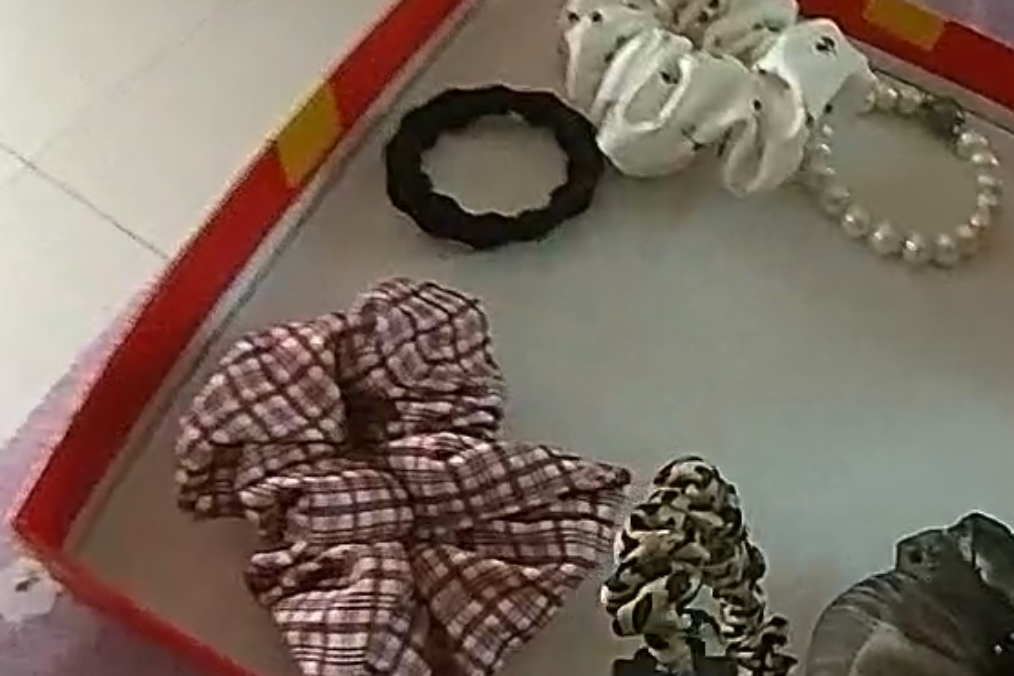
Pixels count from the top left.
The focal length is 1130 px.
Which way across the photo must the shallow red-rimmed tray at <861, 395> be dragged so that it reaches the black scrunchie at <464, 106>? Answer right or left.
left
Is the black scrunchie narrow enough for a parallel gripper with a 10 cm stroke? (yes/no)
yes
Up or down in the image: which way must the shallow red-rimmed tray at <861, 395> move to reach the black scrunchie?
up
